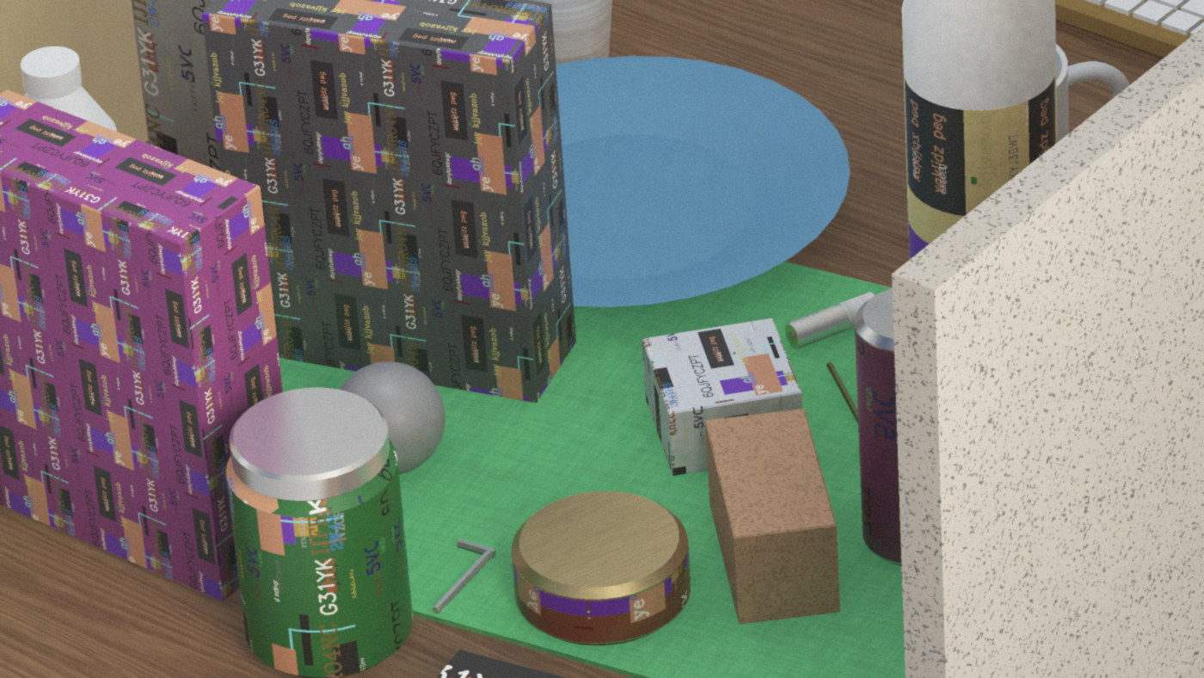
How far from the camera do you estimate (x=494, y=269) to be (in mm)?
2768

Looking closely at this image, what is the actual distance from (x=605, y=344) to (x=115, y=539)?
29.0 centimetres

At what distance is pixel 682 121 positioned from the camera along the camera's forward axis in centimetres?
300.3

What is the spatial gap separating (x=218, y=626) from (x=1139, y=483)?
578 mm

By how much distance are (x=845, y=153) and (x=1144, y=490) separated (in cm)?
69.2

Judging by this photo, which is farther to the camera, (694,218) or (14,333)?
(694,218)

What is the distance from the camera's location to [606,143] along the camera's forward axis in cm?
299.7

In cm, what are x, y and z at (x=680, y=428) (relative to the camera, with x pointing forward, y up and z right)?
(273.4, -4.4, 3.9)

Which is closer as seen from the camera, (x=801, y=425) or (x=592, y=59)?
(x=801, y=425)

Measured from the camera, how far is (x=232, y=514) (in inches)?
102.50

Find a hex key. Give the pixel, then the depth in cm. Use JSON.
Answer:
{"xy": [469, 575], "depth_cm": 268.6}

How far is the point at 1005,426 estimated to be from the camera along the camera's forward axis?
85.21 inches

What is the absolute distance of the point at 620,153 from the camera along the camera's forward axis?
2.988 meters

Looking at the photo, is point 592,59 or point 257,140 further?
point 592,59

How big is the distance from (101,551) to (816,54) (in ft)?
1.857

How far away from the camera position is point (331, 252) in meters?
2.800

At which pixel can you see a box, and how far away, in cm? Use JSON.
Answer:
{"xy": [772, 516], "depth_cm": 262.9}

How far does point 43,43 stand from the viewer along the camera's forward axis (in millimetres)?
3266

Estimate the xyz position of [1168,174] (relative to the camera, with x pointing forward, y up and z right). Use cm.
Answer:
(220.3, 6.6, 22.6)
